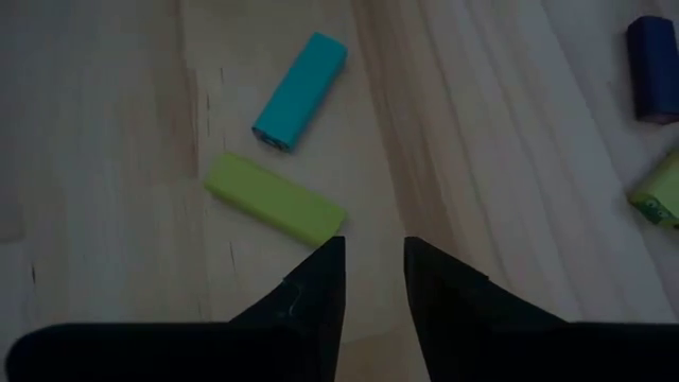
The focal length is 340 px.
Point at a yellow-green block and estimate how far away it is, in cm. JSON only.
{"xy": [274, 197], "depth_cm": 18.2}
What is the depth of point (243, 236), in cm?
18.9
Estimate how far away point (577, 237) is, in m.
0.202
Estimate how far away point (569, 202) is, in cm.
20.8
